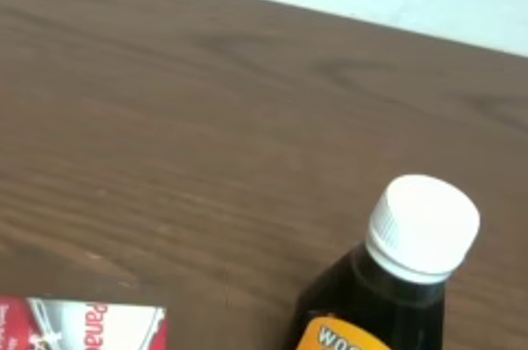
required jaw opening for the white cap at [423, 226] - 1.2 in.
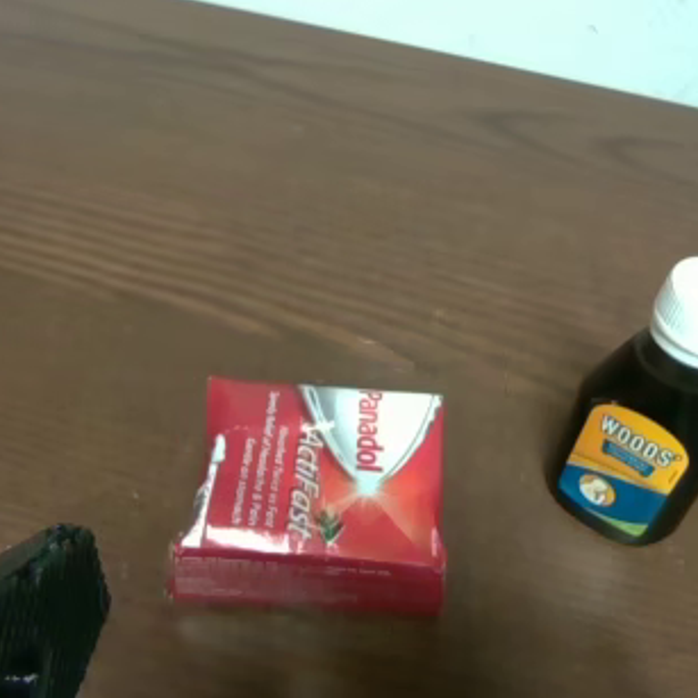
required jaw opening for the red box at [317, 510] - 3.0 in.
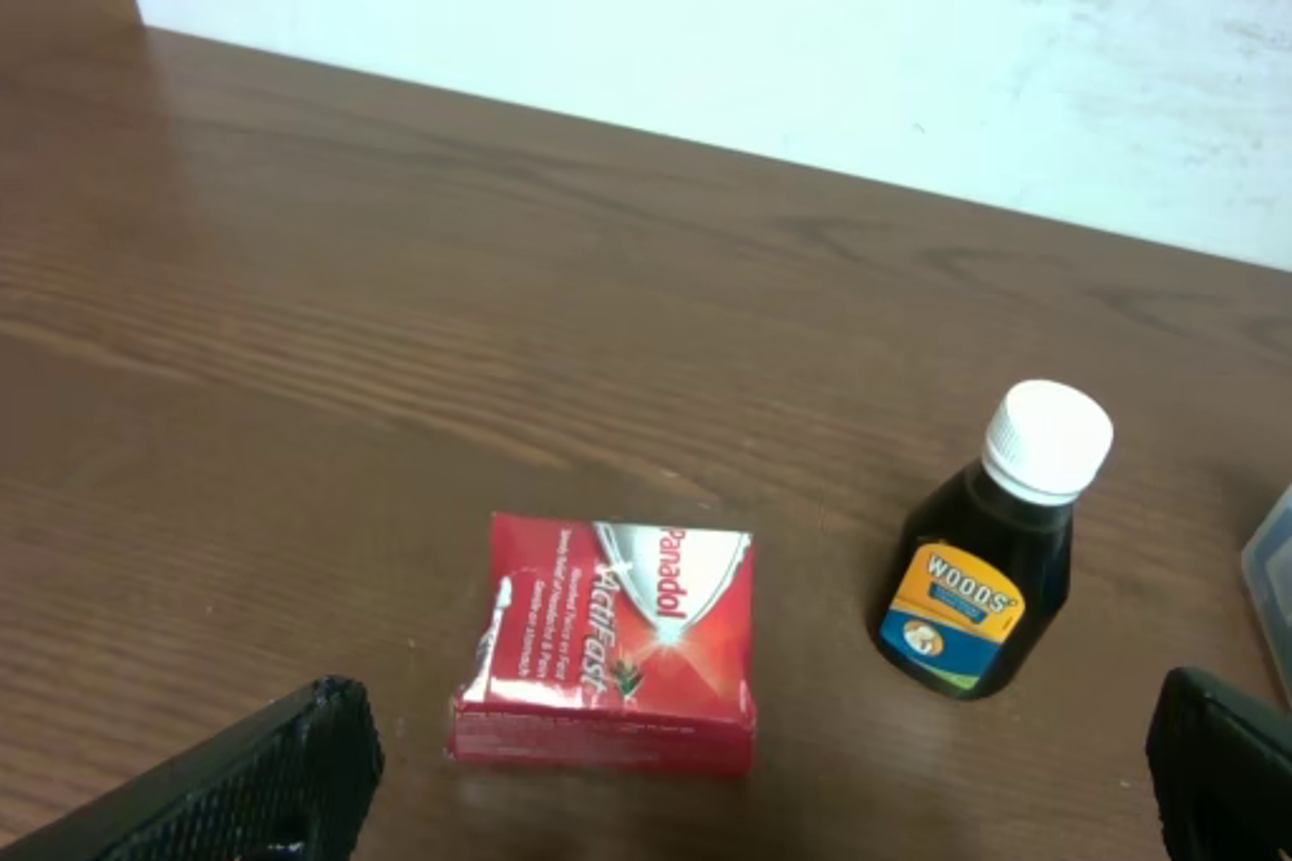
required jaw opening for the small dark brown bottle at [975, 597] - 1.8 in.
